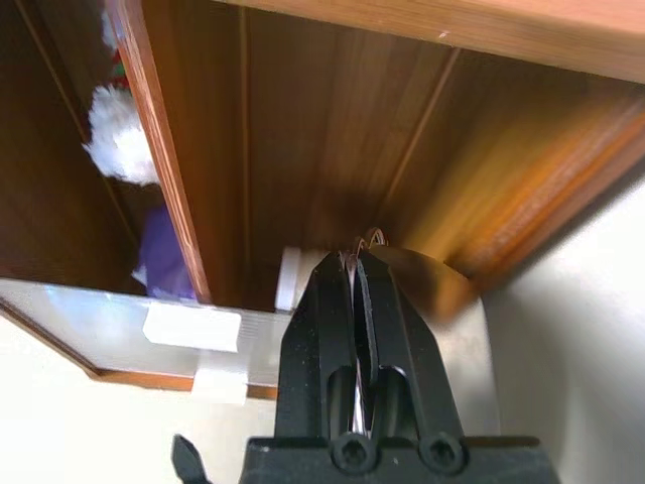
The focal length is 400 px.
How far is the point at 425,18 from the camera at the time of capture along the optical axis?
113 millimetres

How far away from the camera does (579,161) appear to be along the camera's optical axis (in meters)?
0.18

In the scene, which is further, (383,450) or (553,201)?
(553,201)

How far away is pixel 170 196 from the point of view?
218 millimetres

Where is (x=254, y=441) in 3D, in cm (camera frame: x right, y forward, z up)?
(-1.0, 6.1, -3.1)

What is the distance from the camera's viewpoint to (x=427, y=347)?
0.07 metres

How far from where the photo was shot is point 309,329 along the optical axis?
0.257ft

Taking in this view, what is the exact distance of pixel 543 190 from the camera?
0.20m

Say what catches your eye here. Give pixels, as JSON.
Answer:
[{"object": "purple box", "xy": [160, 251]}, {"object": "white bottle", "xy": [289, 279]}]

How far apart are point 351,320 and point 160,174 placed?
0.525ft

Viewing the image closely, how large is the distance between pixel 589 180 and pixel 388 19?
0.13 meters

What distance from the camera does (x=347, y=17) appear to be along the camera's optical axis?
0.12 metres

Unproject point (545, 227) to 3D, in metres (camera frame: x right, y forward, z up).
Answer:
(0.125, 0.216, 0.008)

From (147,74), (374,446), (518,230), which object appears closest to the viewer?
(374,446)

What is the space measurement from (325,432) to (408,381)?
0.66 inches

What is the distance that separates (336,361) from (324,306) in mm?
14

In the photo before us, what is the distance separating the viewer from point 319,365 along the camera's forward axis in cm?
7.1

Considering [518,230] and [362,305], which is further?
[518,230]
